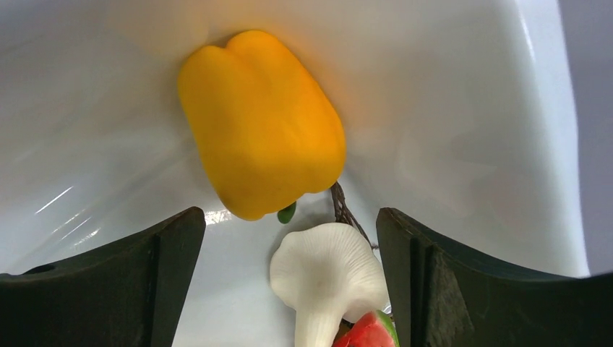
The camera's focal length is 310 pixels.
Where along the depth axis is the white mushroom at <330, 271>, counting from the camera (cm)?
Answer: Seen from the camera, the white mushroom at <330, 271> lies at a depth of 19.2 cm.
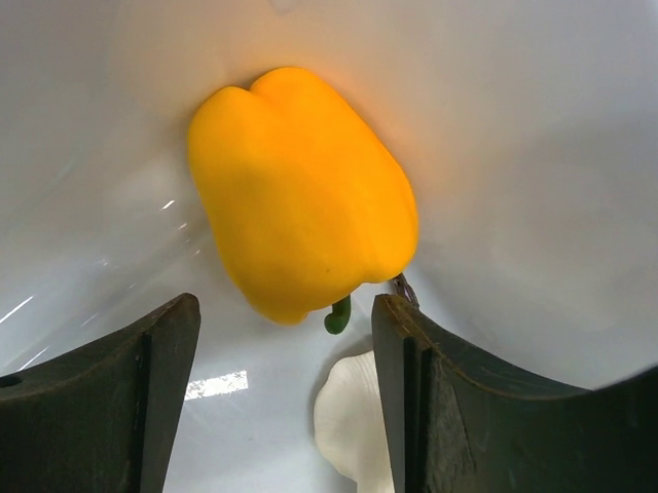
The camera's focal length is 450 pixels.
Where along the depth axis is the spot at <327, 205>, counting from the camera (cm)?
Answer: Seen from the camera, the spot at <327, 205> lies at a depth of 14.6 cm.
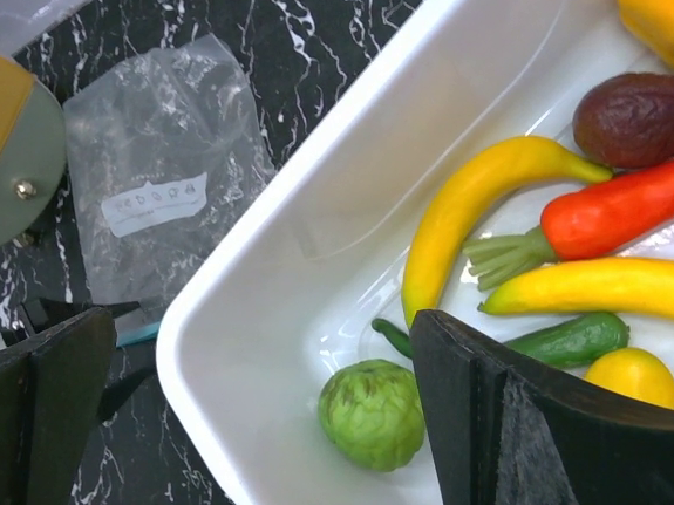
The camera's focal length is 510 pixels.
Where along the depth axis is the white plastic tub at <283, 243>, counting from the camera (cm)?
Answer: Seen from the camera, the white plastic tub at <283, 243> lies at a depth of 29.9 cm.
